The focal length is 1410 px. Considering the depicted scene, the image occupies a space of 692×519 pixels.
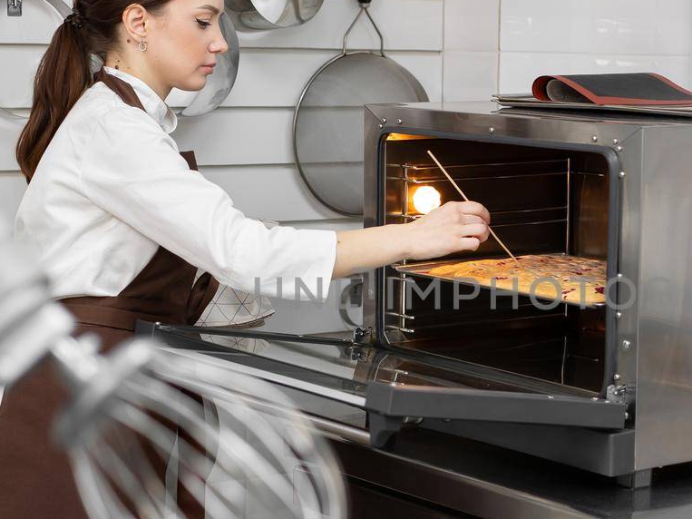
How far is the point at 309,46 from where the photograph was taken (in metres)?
2.66

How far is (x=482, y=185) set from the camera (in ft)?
7.15

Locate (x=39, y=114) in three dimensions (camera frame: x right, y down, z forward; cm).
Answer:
(-45, -21, 214)

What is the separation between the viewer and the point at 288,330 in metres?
2.61

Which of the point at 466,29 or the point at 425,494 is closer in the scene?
the point at 425,494

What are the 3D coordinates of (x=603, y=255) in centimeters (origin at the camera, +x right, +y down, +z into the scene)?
(41, -1, 221)

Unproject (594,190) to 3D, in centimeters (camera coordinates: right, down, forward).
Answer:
(40, -11, 223)

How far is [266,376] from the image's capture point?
1828mm

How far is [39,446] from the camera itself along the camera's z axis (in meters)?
2.00

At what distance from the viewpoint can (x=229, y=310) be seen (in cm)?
256

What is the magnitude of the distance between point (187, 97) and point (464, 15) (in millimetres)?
613

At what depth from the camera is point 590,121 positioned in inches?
69.8

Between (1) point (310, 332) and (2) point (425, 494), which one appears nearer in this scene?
(2) point (425, 494)

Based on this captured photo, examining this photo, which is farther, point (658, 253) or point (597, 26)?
point (597, 26)

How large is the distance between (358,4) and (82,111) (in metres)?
0.85

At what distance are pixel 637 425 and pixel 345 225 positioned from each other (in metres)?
1.13

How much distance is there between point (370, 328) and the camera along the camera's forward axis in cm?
212

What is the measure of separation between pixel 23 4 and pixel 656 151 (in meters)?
1.16

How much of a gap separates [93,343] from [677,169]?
1143 millimetres

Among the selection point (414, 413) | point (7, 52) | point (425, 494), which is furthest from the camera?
point (7, 52)

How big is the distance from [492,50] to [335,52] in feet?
1.01

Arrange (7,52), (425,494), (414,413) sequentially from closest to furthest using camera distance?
(414,413)
(425,494)
(7,52)

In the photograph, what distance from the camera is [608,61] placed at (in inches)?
106
